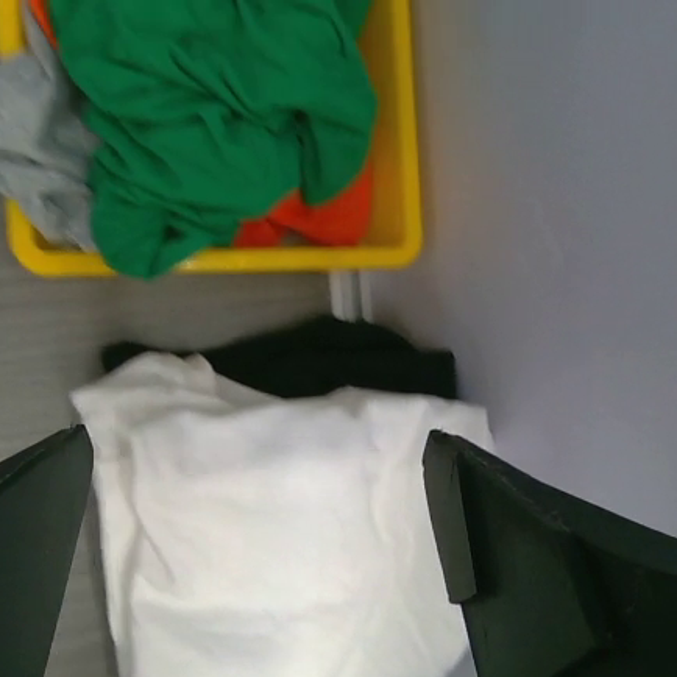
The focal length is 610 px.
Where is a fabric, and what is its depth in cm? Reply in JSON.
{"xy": [228, 105], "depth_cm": 30.9}
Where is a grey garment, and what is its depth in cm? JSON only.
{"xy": [21, 136], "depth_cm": 30.6}
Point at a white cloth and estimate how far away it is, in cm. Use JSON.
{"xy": [276, 585], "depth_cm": 34.2}
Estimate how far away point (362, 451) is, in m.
0.343
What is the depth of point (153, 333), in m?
0.408
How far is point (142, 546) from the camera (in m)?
0.332
